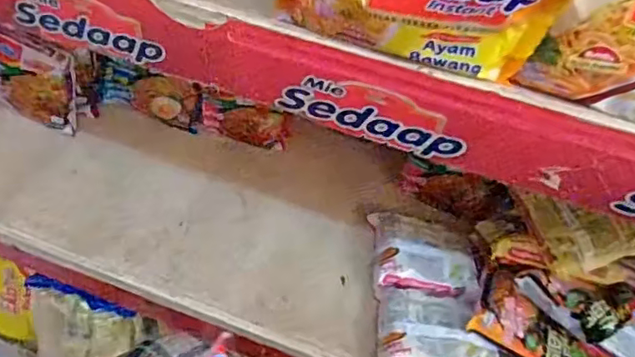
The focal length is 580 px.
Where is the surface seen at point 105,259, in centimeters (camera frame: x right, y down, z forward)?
(-25.5, 9.7, 68.5)

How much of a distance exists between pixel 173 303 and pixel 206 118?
11.26 inches

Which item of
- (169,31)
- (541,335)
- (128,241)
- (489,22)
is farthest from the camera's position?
(128,241)

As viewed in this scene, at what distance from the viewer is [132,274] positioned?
2.216ft

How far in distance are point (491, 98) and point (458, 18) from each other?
0.059m

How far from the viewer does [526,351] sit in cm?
63.0

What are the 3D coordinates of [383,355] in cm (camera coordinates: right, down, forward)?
(7.0, 19.0, 64.7)

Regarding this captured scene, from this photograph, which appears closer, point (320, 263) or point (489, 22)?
point (489, 22)

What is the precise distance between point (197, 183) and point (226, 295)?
180 mm

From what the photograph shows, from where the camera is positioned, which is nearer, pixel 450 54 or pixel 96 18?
pixel 450 54

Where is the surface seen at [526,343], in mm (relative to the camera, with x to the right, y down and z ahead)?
(215, 169, 629)

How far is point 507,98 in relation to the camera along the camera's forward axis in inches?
13.24

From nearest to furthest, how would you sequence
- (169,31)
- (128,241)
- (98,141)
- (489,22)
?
(489,22)
(169,31)
(128,241)
(98,141)

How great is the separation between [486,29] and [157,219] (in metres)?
0.537

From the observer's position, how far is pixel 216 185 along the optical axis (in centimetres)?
79.4

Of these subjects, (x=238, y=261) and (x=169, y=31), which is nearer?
(x=169, y=31)

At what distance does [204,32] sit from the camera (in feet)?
1.204

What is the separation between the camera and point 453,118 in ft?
1.173

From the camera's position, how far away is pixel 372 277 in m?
0.723

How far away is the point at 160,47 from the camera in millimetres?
386

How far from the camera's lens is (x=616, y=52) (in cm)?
31.7

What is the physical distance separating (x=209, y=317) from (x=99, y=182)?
0.250 m

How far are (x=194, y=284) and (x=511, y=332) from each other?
1.158 feet
